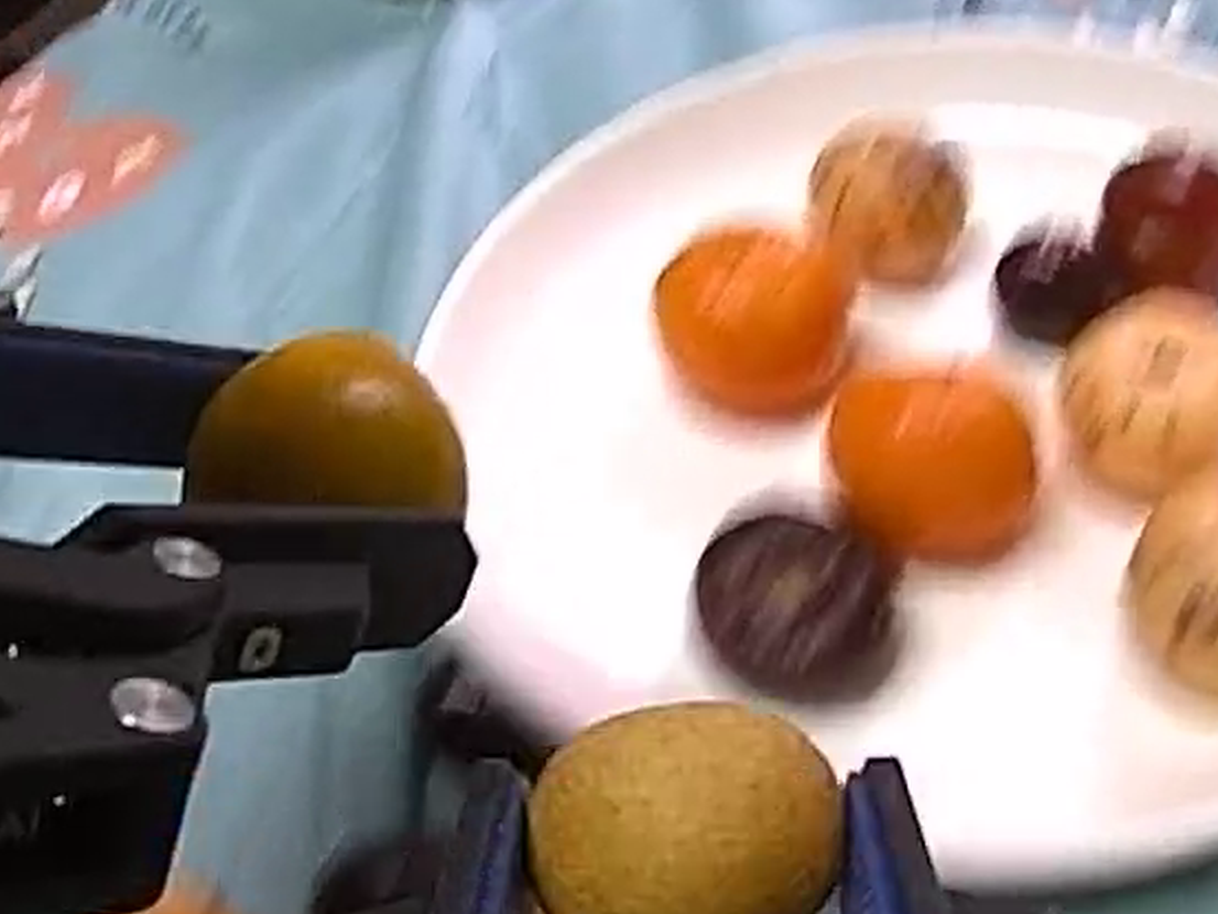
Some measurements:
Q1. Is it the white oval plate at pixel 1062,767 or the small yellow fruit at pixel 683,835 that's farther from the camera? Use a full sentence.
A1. Between the white oval plate at pixel 1062,767 and the small yellow fruit at pixel 683,835, the more distant from the lens is the white oval plate.

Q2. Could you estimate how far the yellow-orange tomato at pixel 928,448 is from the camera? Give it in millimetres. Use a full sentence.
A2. The range from the camera to the yellow-orange tomato at pixel 928,448 is 263 millimetres.

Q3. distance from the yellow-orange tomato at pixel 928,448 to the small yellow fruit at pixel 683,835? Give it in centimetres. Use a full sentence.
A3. The small yellow fruit at pixel 683,835 lies at a distance from the yellow-orange tomato at pixel 928,448 of about 17 centimetres.

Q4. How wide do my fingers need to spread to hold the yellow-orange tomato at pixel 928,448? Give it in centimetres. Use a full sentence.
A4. Measured across, the yellow-orange tomato at pixel 928,448 comes to 4 centimetres.

